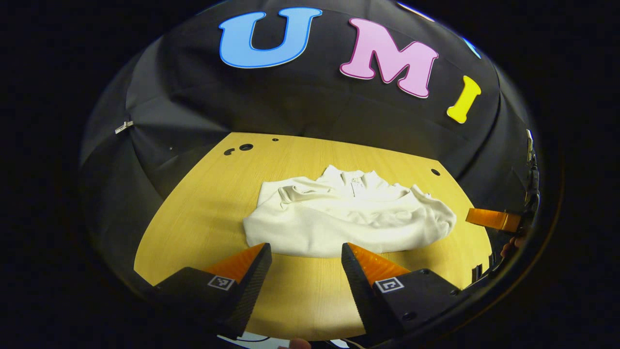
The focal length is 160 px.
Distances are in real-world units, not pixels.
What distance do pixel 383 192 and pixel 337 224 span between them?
201 mm

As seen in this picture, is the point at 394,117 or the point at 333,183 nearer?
the point at 333,183

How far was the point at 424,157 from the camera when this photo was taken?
649 millimetres

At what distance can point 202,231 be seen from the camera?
0.254m

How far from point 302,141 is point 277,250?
1.602 feet

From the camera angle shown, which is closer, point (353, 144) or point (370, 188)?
point (370, 188)

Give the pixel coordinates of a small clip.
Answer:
[123,127]

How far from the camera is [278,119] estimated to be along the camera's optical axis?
560 millimetres

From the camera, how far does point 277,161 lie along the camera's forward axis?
49.5cm

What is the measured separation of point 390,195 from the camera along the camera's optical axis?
39.4 cm

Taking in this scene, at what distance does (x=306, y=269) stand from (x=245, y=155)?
0.444 meters

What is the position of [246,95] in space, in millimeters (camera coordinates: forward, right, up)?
(455, -224, 336)

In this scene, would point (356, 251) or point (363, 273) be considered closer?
point (363, 273)

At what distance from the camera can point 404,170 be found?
52.5 centimetres

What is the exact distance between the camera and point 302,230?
0.919 ft

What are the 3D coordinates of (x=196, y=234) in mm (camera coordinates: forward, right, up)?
(244, -240, -139)

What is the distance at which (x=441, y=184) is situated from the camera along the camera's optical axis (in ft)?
1.574

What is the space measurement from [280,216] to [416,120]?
2.113 ft
